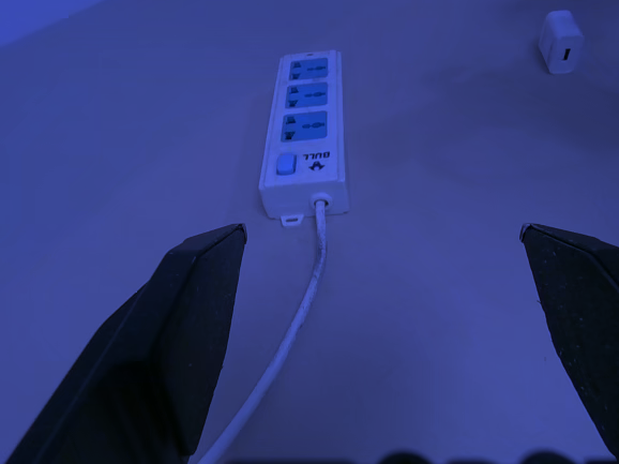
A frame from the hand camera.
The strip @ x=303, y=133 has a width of 5.7 centimeters.
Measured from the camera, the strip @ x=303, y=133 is 30.4 centimeters away.
